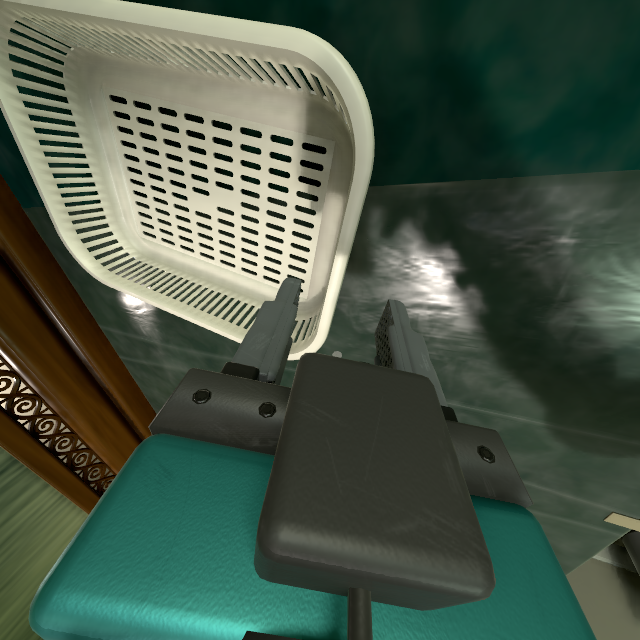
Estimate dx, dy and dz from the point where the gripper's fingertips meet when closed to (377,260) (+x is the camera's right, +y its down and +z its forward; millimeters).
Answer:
(43, -50, 84)

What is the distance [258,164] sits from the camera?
23.5 cm

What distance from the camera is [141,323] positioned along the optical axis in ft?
1.508

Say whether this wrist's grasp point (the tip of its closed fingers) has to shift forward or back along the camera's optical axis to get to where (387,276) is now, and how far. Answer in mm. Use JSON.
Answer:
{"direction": "forward", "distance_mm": 88}

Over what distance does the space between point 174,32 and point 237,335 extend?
0.223 metres

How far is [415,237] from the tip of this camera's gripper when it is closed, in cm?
11.4

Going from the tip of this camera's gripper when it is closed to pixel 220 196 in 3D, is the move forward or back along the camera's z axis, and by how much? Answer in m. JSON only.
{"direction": "forward", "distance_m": 0.104}

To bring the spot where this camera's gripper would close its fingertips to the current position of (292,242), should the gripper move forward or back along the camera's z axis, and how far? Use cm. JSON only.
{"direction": "forward", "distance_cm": 10.2}

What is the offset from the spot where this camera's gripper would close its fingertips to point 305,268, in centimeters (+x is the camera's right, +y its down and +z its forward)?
(-2.8, -4.8, 11.3)

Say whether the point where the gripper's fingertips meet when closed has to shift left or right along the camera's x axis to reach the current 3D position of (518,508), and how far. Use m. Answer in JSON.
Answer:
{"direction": "right", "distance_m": 0.034}

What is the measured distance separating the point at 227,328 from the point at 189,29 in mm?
221

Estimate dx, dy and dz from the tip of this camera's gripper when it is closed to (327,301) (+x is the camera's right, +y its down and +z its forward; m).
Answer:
(-0.007, -0.007, 0.045)

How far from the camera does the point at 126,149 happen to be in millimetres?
273

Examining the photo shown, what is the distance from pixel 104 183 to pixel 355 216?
32.6cm

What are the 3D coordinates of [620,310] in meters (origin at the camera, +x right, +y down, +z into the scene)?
(0.234, -0.007, 0.193)

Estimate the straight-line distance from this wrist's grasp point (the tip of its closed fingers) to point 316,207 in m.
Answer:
0.124

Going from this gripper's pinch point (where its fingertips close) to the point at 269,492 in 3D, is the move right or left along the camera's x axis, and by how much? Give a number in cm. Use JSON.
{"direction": "left", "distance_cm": 2.0}

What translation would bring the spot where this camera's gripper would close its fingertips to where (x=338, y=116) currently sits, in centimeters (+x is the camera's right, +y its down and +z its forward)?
(0.1, -14.4, 2.8)

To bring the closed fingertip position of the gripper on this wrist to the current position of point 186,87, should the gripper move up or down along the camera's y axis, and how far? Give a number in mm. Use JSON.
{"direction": "up", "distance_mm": 197}

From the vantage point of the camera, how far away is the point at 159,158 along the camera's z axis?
0.264 metres
